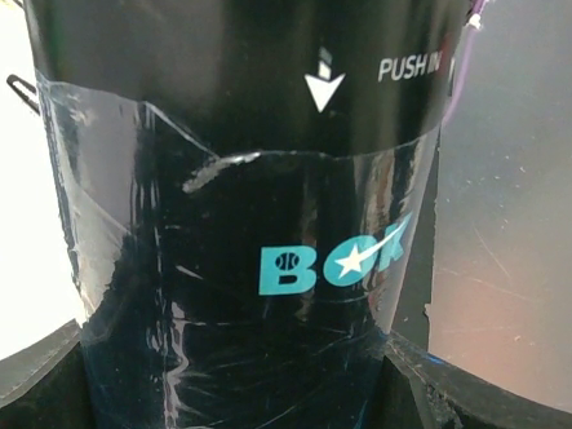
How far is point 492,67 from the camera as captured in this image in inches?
18.43

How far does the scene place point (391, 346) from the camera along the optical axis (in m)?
0.11

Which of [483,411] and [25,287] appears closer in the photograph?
[483,411]

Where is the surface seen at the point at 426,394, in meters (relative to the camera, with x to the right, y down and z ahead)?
(0.024, 0.031, 0.087)

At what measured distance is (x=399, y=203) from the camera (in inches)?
3.06

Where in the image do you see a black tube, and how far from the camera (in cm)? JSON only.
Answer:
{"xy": [221, 135], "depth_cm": 6.0}

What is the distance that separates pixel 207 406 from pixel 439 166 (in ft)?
1.24

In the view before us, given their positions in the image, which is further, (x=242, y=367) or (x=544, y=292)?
(x=544, y=292)

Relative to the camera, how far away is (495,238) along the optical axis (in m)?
0.42

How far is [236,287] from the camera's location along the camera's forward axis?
0.232 ft

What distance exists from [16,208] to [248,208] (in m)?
0.34

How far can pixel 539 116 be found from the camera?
46.3 cm

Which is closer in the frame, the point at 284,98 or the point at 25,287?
the point at 284,98

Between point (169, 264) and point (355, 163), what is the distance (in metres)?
0.03

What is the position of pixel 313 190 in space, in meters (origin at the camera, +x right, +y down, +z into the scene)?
(0.003, -0.003, 0.066)

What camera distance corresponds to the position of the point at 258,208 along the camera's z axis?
2.58 inches

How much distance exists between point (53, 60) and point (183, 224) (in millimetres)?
27

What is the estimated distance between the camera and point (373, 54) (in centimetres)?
6.1
